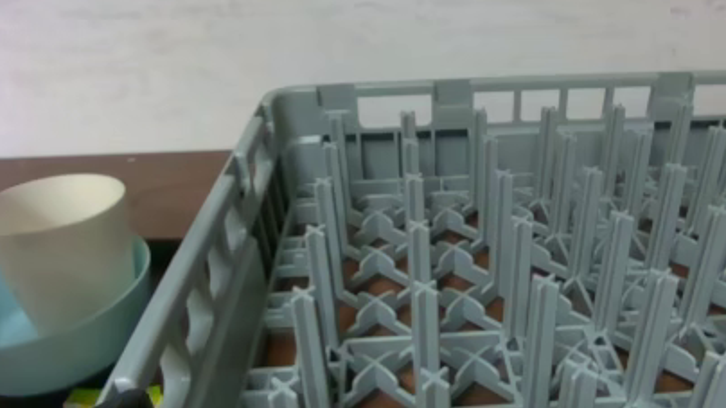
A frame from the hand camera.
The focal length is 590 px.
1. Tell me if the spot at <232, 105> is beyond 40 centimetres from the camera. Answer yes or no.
Yes
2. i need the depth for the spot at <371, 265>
About 40.4 centimetres from the camera.
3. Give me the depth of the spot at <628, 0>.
Around 54.0 centimetres.
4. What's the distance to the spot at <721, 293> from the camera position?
I'd say 34.9 centimetres.
